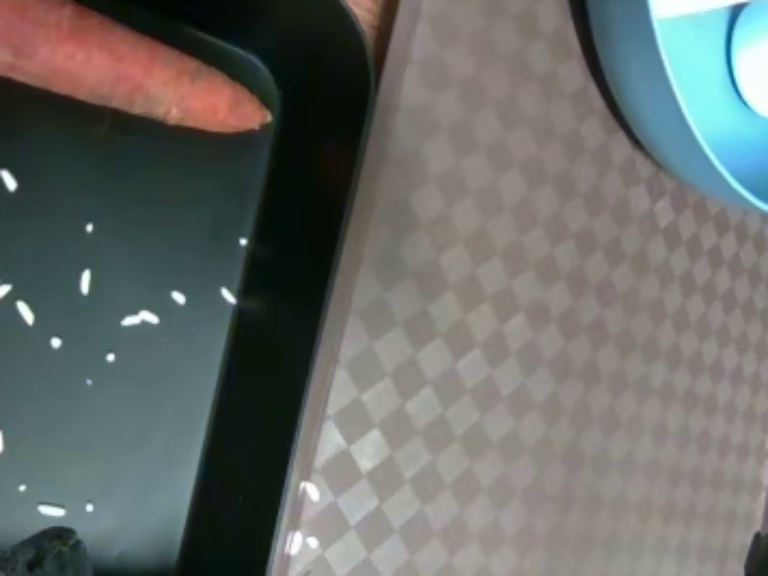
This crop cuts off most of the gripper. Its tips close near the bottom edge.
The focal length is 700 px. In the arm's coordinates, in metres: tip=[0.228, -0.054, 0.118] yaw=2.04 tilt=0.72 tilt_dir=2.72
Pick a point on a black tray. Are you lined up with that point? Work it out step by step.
Black tray: at (117, 445)
Spot straight below the gripper: (166, 425)
Error right in the picture ≈ -0.013 m
Error up in the picture ≈ -0.004 m
Picture right, in the arm's axes = (cos(yaw), sin(yaw)) = (cos(2.04), sin(2.04)) = (-0.452, 0.892)
Picture up, in the arm's axes = (-sin(yaw), cos(yaw)) = (-0.892, -0.452)
Move = error right × picture right + error up × picture up = -0.013 × (-0.452, 0.892) + (-0.004) × (-0.892, -0.452) = (0.009, -0.010) m
New position = tip + move = (0.228, -0.054) + (0.009, -0.010) = (0.237, -0.064) m
Distance to move = √(0.009² + (-0.010)²) = 0.013 m
Lined up (within 0.02 m)? 0.013 < 0.02, so yes
